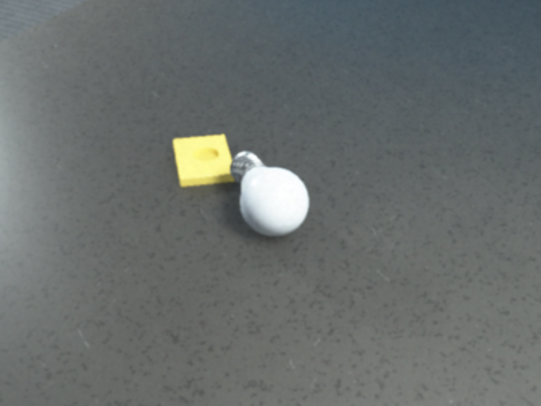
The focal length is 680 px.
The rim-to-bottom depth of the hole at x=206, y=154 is 7 mm.
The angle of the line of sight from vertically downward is 54 degrees.
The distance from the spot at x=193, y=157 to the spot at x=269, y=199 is 130 mm.
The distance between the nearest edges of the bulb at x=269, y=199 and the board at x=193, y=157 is 17 mm.
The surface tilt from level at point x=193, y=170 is 1 degree.
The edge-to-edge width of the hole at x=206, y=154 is 23 mm.
